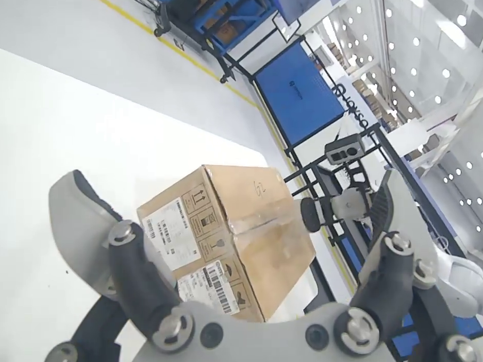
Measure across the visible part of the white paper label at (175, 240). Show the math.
True size ≈ 9.5 cm
Endpoints: (160, 208), (186, 264)
Size in pixels = √((186 - 160)² + (264 - 208)²) = 62 px
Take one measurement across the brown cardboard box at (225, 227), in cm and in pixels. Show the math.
True size ≈ 23.0 cm
Endpoints: (194, 171), (273, 312)
Size in pixels = √((273 - 194)² + (312 - 171)²) = 162 px
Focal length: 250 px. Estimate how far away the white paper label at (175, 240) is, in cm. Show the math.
Depth = focal length · true size / size in pixels = 250 · 9.5 / 62 = 38.3 cm
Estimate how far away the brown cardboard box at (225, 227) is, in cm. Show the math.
Depth = focal length · true size / size in pixels = 250 · 23.0 / 162 = 35.5 cm
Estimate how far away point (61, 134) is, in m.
0.382
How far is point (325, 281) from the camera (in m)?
1.457
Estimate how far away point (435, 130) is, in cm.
489.8
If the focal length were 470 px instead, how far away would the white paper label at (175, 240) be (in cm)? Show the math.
Depth = focal length · true size / size in pixels = 470 · 9.5 / 62 = 72.0 cm
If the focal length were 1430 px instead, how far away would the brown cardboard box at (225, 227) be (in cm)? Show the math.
Depth = focal length · true size / size in pixels = 1430 · 23.0 / 162 = 203.0 cm
